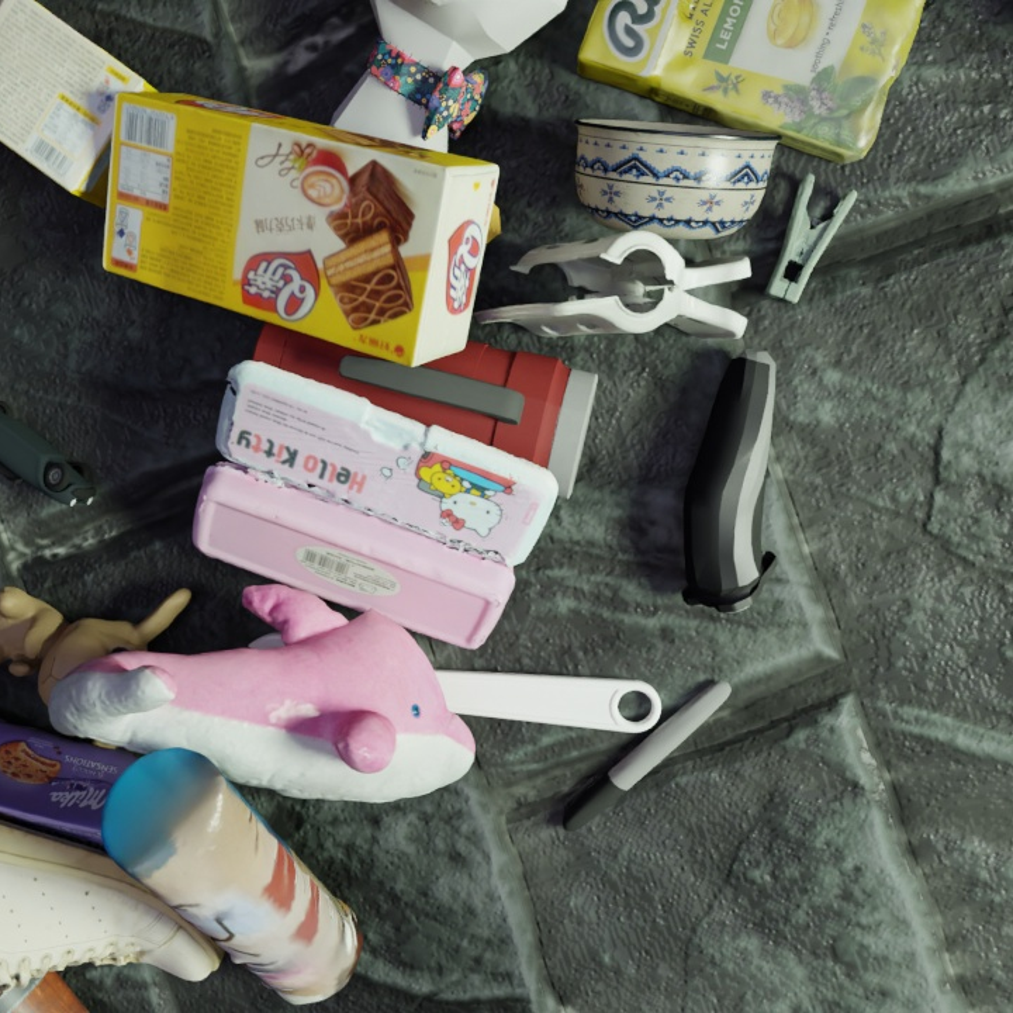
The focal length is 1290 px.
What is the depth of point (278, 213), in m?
0.717
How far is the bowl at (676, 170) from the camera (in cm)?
74.0
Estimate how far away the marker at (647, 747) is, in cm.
81.2
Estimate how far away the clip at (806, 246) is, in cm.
77.2
